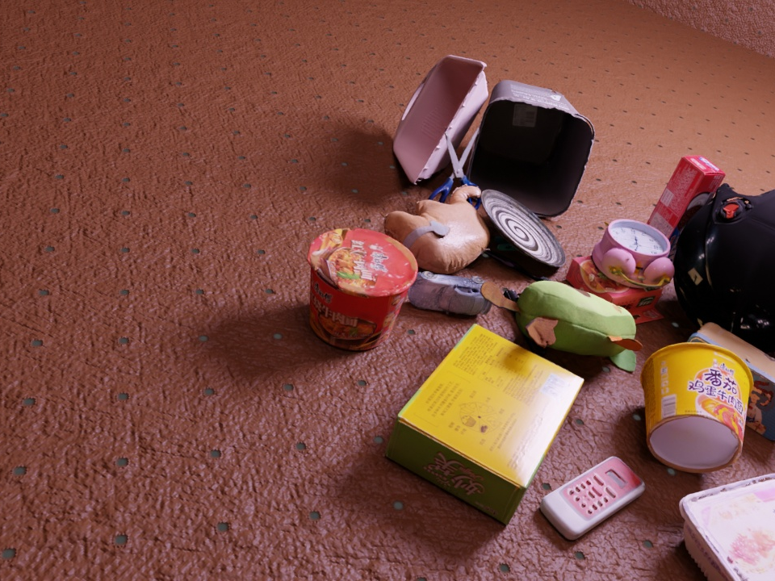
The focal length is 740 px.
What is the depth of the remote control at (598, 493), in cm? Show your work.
Opposite edges: (551, 524), (631, 469)
True span across the view ≈ 11.0 cm
Apparent span = sqrt((631 - 551)^2 + (524 - 469)^2) = 97 px
Depth = focal length * true span / apparent span = 740 * 11.0 / 97 = 83.9 cm
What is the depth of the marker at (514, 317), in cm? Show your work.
Opposite edges: (506, 288), (537, 354)
True span across the view ≈ 10.3 cm
Apparent span = sqrt((537 - 506)^2 + (354 - 288)^2) = 73 px
Depth = focal length * true span / apparent span = 740 * 10.3 / 73 = 104.4 cm
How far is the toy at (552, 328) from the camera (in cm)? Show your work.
Opposite edges: (484, 297), (638, 341)
True span across the view ≈ 21.6 cm
Apparent span = sqrt((638 - 484)^2 + (341 - 297)^2) = 160 px
Depth = focal length * true span / apparent span = 740 * 21.6 / 160 = 99.9 cm
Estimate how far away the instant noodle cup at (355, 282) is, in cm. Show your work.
Opposite edges: (360, 228), (360, 350)
True span across the view ≈ 15.7 cm
Apparent span = 350 - 228 = 122 px
Depth = focal length * true span / apparent span = 740 * 15.7 / 122 = 95.2 cm
